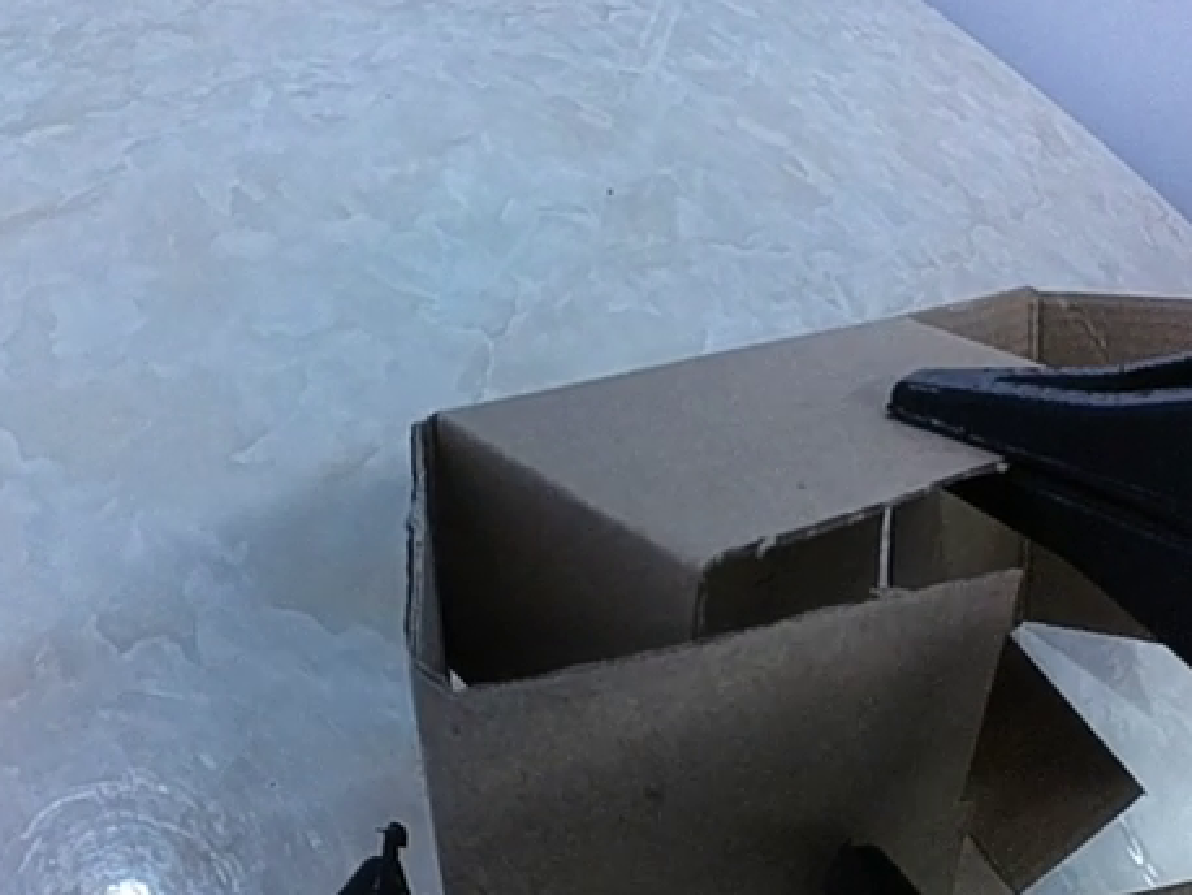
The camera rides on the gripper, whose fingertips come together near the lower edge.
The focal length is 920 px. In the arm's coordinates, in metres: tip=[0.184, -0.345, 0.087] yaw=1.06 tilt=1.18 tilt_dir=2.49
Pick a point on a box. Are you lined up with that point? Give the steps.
Box: pixel (657, 708)
Where the gripper would land if lowered vertically: (623, 892)
Error right in the picture ≈ -0.007 m (as if seen from straight overhead; perspective puts the point's pixel right of the landing spot)
Error up in the picture ≈ 0.010 m
Picture right, in the arm's axes = (cos(yaw), sin(yaw)) = (cos(1.06), sin(1.06)) = (0.489, 0.872)
Picture up, in the arm's axes = (-sin(yaw), cos(yaw)) = (-0.872, 0.489)
Move = error right × picture right + error up × picture up = -0.007 × (0.489, 0.872) + 0.010 × (-0.872, 0.489) = (-0.012, -0.001) m
Target = tip + move = (0.184, -0.345) + (-0.012, -0.001) = (0.172, -0.346) m
Distance to move = √((-0.012)² + (-0.001)²) = 0.012 m
Lined up (within 0.02 m)? 0.012 < 0.02, so yes
